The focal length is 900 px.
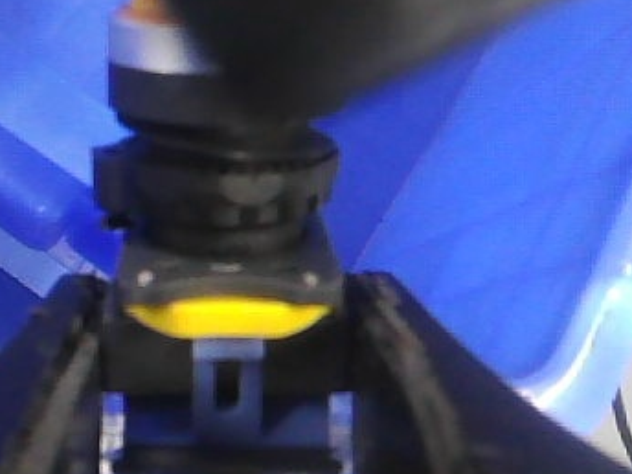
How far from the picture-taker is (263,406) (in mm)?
108

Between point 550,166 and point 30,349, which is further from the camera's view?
point 550,166

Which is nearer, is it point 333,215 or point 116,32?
point 116,32

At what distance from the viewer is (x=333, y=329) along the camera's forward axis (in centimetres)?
10.9

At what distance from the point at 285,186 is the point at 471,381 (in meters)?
0.027

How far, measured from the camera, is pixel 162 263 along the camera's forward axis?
9.9cm

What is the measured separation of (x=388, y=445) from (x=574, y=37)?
25.5 centimetres

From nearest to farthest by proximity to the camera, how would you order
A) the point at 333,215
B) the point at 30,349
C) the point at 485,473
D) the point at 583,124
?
the point at 485,473 → the point at 30,349 → the point at 583,124 → the point at 333,215

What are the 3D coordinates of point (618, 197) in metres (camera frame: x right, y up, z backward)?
(0.070, 0.010, -0.219)

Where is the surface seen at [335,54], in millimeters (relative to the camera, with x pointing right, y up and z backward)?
(2, 17, -84)

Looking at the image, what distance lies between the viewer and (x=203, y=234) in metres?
0.099

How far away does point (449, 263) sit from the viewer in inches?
11.07

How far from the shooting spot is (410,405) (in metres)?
0.087

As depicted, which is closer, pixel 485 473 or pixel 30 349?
pixel 485 473

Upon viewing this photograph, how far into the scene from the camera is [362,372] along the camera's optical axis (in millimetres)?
105

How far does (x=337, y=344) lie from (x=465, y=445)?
0.036 metres

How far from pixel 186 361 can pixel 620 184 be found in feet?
0.485

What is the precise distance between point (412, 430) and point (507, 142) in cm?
23.3

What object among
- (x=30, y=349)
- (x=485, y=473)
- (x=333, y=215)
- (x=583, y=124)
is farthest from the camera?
(x=333, y=215)

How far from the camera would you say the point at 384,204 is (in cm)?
37.5

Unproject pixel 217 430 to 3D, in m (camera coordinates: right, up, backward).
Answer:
(-0.011, -0.022, -0.106)

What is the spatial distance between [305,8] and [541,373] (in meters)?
0.137

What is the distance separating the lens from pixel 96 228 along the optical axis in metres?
0.200
